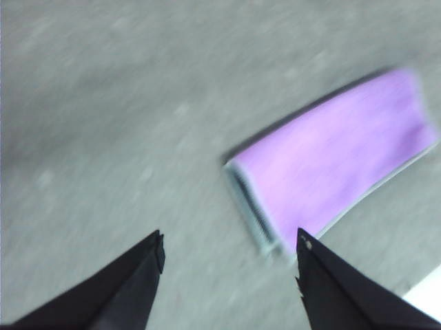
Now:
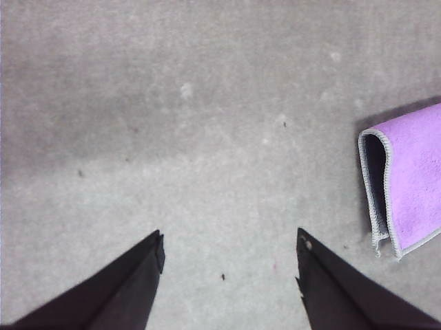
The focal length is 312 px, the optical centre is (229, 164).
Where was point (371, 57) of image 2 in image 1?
[217, 100]
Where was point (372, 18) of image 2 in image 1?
[208, 68]
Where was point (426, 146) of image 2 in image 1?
[289, 159]
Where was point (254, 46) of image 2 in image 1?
[102, 124]
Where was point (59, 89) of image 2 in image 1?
out of view
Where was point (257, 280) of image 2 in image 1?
[162, 319]
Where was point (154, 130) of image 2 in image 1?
[24, 221]
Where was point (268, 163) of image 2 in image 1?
[144, 216]
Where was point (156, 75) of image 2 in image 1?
[14, 175]
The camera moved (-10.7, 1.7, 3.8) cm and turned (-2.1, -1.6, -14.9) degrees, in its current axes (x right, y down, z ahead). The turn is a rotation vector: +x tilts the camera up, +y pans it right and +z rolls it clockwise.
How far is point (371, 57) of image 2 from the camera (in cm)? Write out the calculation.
Same point in image 1: (217, 100)
Lens distortion: small
Corrected for the turn = (217, 100) rotated by (2.1, 1.6, 14.9) degrees = (244, 88)
Parallax in x = 244 - 371 = -127 px
Pixels from centre = 244 - 229 = 15 px
Depth = (focal length * move right - pixels from centre * move ahead) / parallax = (312 * (-10.7) - 15 * 3.8) / (-127) = (-3338.4 - 57) / (-127) = -3395.4 / (-127) = 26.7 cm
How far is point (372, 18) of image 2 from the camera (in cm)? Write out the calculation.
Same point in image 1: (208, 68)
Lens distortion: small
Corrected for the turn = (208, 68) rotated by (2.1, 1.6, 14.9) degrees = (244, 54)
Parallax in x = 244 - 372 = -128 px
Pixels from centre = 244 - 229 = 15 px
Depth = (focal length * move right - pixels from centre * move ahead) / parallax = (312 * (-10.7) - 15 * 3.8) / (-128) = (-3338.4 - 57) / (-128) = -3395.4 / (-128) = 26.5 cm
